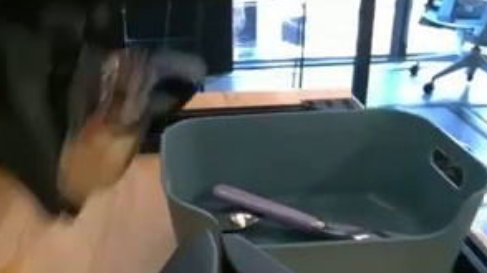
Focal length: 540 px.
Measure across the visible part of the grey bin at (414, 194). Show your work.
Real size ≈ 18.5 cm
Edges: (169, 208), (483, 196)
Size in the image = √((483 - 169)² + (208 - 196)²) = 314 px
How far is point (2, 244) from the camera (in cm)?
42.6
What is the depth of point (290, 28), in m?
3.35
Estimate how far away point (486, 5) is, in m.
2.83
